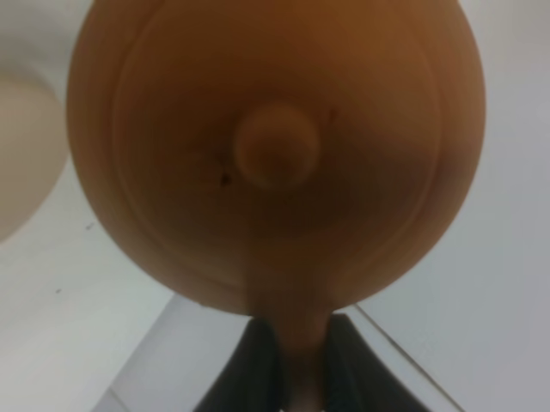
**How much extra distance from the camera does the surface at (538, 100) have compared with the surface at (265, 322) (cm)?**
27.3

**What's the depth of the surface at (35, 355) in this frame (cm)?**
40.5

**how far the surface at (493, 234) from the surface at (387, 388)
Measure in cm.**
37.3

